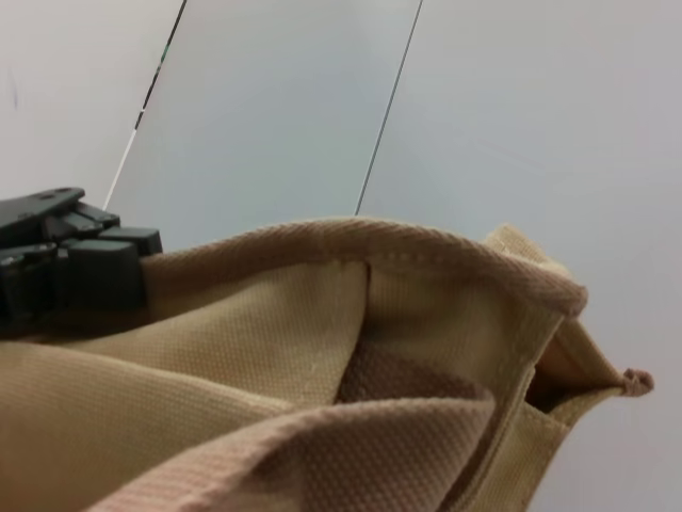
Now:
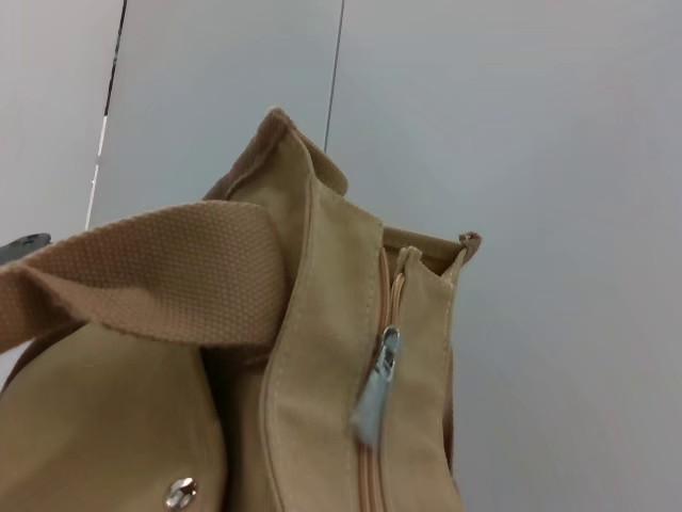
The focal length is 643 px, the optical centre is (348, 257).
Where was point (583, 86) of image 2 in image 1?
[638, 180]
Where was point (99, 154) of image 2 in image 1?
[123, 159]
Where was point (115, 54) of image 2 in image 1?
[160, 64]
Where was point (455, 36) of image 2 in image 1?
[512, 109]
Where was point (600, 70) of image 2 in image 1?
[658, 168]
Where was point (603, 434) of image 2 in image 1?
out of view
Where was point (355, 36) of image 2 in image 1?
[409, 91]
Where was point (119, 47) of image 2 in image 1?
[165, 58]
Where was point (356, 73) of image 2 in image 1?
[405, 126]
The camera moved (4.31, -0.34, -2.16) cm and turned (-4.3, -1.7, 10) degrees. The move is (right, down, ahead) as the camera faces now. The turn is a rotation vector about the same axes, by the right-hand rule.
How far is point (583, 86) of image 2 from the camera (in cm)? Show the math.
Match in image 1: (638, 180)
Lens distortion: small
With the camera's turn undone = (638, 180) rotated by (4.3, 1.7, -10) degrees = (643, 77)
Shift in x = 643 − 583 = 60 px
Pixels from centre = 643 − 348 = 295 px
Depth = (focal length × move right − pixels from centre × move ahead) ÷ shift = (643 × 4.31 − 295 × (-2.16)) ÷ 60 = (2771.33 − (-637.2)) ÷ 60 = 3408.53 ÷ 60 = 56.8 cm
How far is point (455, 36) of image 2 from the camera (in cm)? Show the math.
Match in image 1: (512, 109)
Lens distortion: small
With the camera's turn undone = (512, 109) rotated by (4.3, 1.7, -10) degrees = (503, 27)
Shift in x = 503 − 455 = 48 px
Pixels from centre = 503 − 348 = 155 px
Depth = (focal length × move right − pixels from centre × move ahead) ÷ shift = (643 × 4.31 − 155 × (-2.16)) ÷ 48 = (2771.33 − (-334.8)) ÷ 48 = 3106.13 ÷ 48 = 64.7 cm
